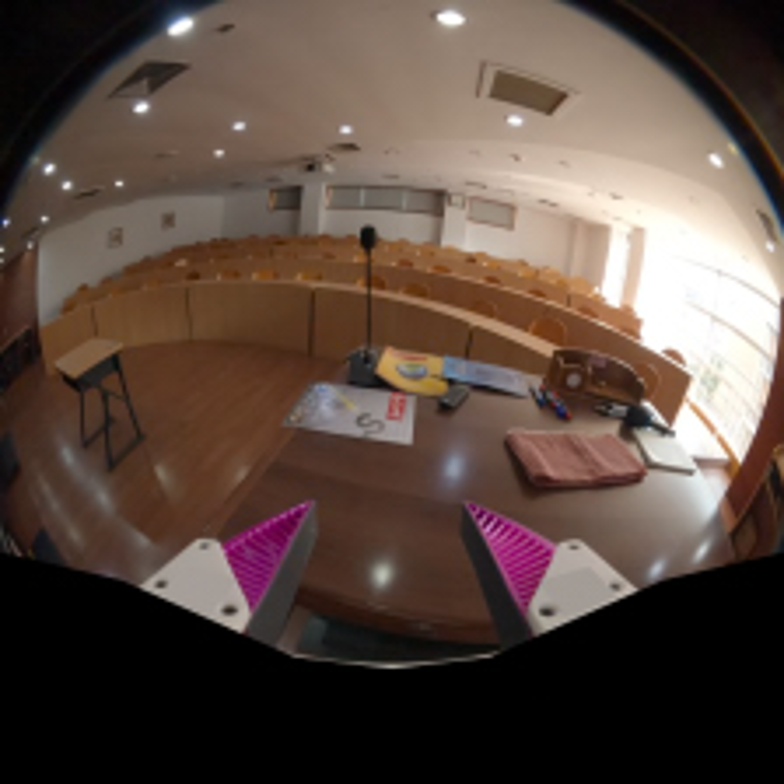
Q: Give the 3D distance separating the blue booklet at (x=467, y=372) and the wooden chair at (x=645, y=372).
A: roughly 2058 millimetres
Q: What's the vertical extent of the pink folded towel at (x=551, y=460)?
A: roughly 24 millimetres
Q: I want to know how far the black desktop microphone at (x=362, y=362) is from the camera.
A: roughly 879 millimetres
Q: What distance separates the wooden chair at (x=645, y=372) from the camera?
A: roughly 1863 millimetres
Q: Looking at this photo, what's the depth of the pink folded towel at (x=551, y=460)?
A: roughly 589 millimetres
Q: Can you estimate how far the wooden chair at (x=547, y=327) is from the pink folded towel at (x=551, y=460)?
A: roughly 2531 millimetres
